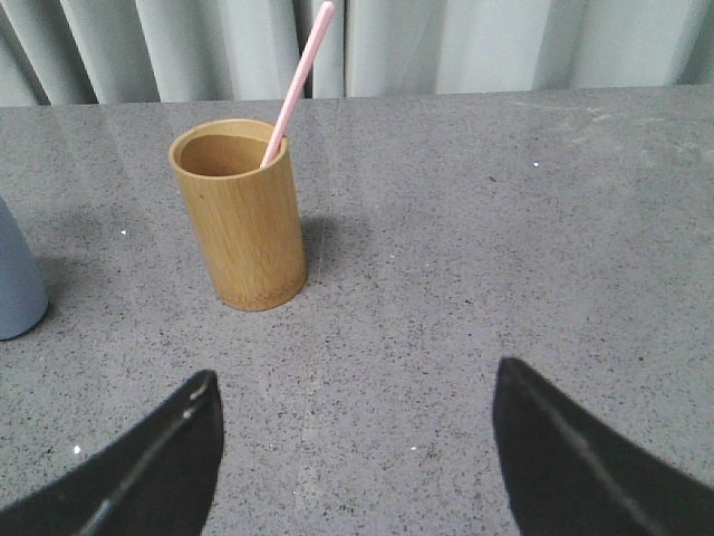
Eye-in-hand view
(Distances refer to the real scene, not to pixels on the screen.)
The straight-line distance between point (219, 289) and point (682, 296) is 364 mm.
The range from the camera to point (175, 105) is 705 mm.
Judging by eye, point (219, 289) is 440 mm from the camera.
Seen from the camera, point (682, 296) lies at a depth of 433 mm.
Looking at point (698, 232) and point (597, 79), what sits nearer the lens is point (698, 232).
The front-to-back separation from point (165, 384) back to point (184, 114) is 294 mm.
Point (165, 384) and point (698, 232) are 461 mm apart.
